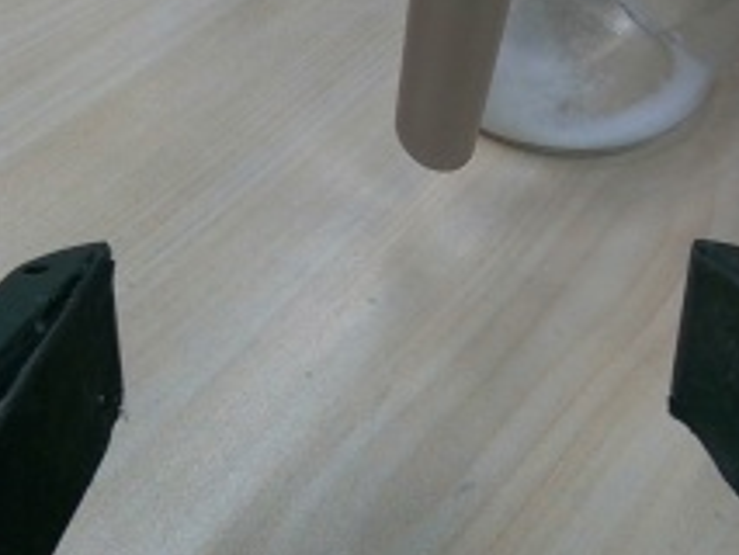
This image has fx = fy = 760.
The distance between the camera and the spot at 154,112 comes out to 19.2 cm.
The distance between the camera and the spot at 143,456 comes out to 14.2 cm.
The distance between the camera and the spot at 581,88 comes out to 17.8 cm.
The distance between the camera and the spot at 612,64 comes out to 17.4 cm.
